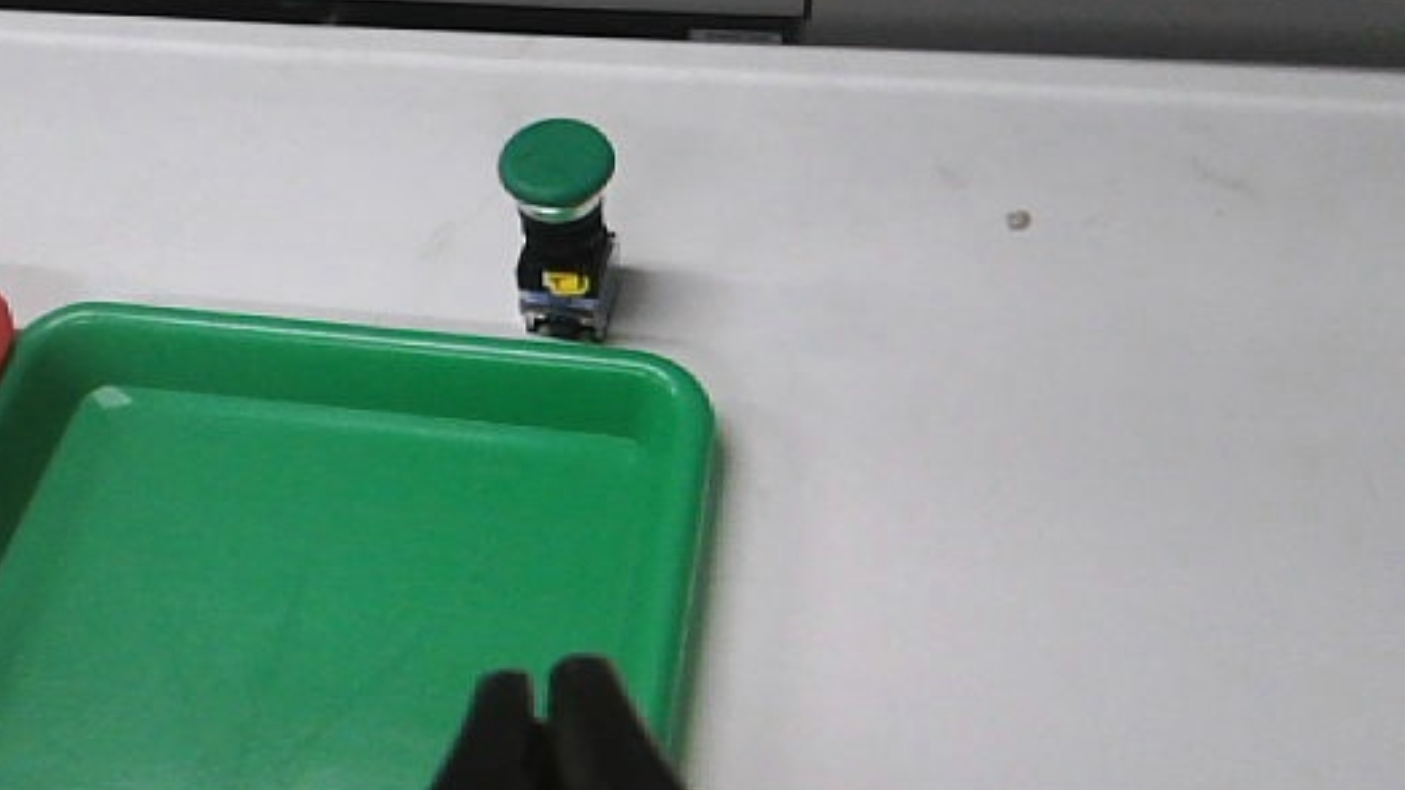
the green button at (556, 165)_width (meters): 0.037
